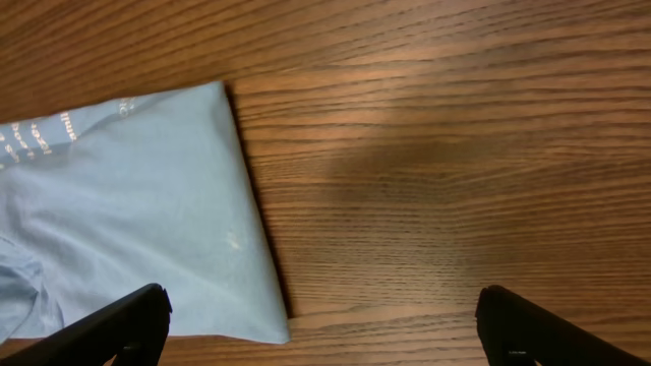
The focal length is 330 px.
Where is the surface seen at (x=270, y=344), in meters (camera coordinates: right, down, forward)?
(-0.041, 0.128, 0.258)

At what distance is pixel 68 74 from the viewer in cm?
24.8

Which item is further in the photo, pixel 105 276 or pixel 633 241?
pixel 105 276

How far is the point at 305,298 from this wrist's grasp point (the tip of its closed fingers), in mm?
155

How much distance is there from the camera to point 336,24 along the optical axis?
0.192m

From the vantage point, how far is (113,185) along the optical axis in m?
0.230

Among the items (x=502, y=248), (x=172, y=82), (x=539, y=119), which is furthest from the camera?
(x=172, y=82)

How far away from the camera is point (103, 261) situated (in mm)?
241

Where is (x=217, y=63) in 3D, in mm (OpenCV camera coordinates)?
(-69, -78, 216)

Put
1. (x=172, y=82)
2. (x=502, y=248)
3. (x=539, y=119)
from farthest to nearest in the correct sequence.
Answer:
(x=172, y=82), (x=502, y=248), (x=539, y=119)

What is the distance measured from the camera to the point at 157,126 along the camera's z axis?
0.214 meters

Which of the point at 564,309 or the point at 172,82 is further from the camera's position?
the point at 172,82

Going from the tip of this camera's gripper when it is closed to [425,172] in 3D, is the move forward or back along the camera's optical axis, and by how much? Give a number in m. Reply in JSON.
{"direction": "forward", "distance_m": 0.104}

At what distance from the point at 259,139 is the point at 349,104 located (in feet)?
0.211

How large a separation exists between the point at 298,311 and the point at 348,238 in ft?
0.237

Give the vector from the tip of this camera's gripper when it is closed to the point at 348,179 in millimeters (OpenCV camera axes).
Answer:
(17, -36, 117)

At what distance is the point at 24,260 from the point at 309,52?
29.1 centimetres

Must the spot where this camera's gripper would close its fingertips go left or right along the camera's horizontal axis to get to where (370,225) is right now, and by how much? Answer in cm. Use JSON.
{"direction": "right", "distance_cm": 3.2}

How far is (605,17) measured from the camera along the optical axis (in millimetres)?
160

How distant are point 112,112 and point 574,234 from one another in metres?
0.314

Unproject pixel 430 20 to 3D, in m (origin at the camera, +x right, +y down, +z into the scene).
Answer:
(0.059, -0.088, 0.179)

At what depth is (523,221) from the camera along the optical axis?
191 mm

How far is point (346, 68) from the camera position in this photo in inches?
7.73

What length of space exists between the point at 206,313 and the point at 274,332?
0.053 metres

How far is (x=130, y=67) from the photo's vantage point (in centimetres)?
23.3

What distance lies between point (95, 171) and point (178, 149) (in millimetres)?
72

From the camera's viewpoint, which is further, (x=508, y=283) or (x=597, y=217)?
(x=508, y=283)
